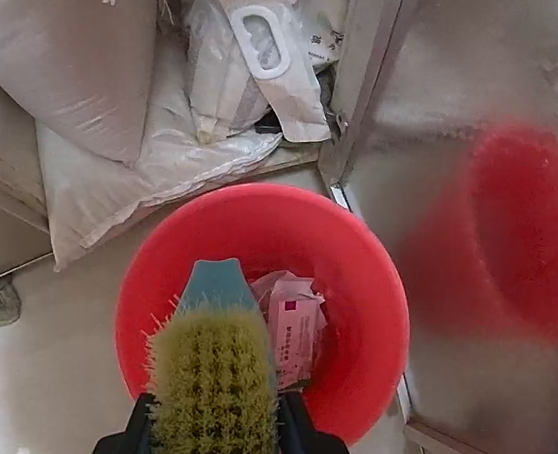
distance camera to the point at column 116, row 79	31.8 centimeters
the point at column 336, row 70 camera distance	34.2 centimeters
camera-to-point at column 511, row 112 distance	15.7 centimeters
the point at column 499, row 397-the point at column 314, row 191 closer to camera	the point at column 499, row 397
